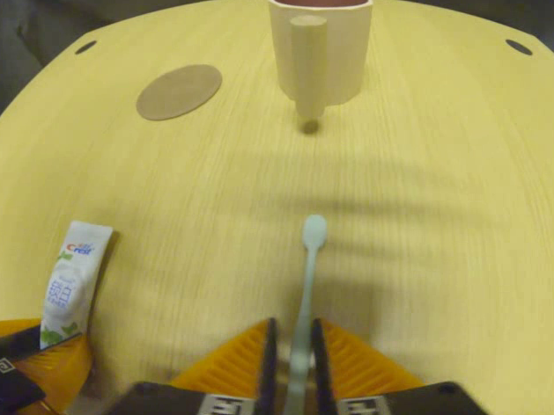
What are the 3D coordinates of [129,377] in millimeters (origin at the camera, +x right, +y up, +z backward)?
(-98, -124, -130)

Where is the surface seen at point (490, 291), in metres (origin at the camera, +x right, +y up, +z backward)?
(0.131, -0.061, -0.130)

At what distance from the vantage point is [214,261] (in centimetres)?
16.3

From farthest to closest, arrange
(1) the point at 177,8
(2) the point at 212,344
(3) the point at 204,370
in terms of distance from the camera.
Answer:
(1) the point at 177,8 → (2) the point at 212,344 → (3) the point at 204,370

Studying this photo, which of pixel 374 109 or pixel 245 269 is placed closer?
pixel 245 269

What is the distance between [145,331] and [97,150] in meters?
0.186

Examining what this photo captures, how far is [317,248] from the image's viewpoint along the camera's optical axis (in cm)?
15.7

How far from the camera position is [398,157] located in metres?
0.182

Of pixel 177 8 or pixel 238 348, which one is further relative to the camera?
pixel 177 8

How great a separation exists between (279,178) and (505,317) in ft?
0.609

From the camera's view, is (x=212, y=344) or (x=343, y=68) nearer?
(x=212, y=344)

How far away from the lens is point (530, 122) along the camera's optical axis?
0.187 m

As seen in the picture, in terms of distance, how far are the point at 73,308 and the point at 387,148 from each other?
24.9 centimetres

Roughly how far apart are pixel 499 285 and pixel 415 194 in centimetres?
9.2

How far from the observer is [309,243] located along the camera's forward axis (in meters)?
0.158

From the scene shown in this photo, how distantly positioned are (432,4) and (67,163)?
646mm

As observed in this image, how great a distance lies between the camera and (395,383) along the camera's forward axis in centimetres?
7.6

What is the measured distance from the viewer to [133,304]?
154 millimetres

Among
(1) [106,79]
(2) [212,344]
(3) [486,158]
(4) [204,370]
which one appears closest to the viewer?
(4) [204,370]

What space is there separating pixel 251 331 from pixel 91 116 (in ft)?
0.970

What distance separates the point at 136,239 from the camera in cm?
17.5

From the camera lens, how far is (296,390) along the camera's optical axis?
0.113 metres

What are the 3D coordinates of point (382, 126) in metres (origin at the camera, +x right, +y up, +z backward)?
(0.081, 0.071, -0.197)
